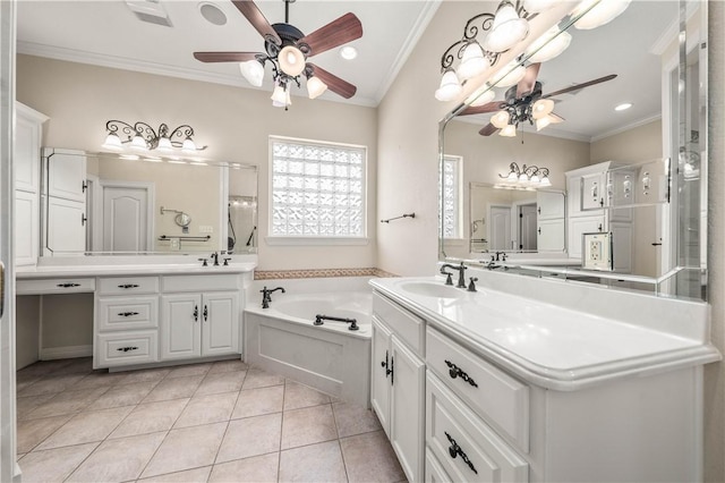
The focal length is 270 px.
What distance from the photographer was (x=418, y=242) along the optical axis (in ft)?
7.53

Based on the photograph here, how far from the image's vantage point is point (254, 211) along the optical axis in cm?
294

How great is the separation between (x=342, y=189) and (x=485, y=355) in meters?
2.81

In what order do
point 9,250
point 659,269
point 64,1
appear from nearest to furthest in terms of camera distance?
point 9,250 < point 659,269 < point 64,1

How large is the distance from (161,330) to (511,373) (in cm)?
263

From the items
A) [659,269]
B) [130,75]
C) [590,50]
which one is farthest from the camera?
[130,75]

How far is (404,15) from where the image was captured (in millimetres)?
2100

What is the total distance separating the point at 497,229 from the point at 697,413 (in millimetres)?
977

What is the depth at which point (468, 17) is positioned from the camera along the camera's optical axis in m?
1.65

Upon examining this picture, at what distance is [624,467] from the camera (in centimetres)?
60

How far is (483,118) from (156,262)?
10.1ft

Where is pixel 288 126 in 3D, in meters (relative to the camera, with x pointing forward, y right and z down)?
(3.04, -0.84, -1.30)

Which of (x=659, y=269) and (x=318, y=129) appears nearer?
(x=659, y=269)

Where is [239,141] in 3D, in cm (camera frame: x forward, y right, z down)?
(292, -133, -109)

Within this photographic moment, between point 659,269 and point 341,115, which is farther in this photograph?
point 341,115

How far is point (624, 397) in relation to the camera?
0.60 metres

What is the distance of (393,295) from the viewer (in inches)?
49.2

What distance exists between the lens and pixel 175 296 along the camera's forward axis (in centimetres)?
228

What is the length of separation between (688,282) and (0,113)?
5.74 feet

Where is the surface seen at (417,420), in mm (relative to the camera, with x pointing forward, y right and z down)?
(1052, 215, 698)

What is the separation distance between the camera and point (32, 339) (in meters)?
2.40

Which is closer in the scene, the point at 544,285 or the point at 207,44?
the point at 544,285

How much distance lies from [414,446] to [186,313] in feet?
6.96
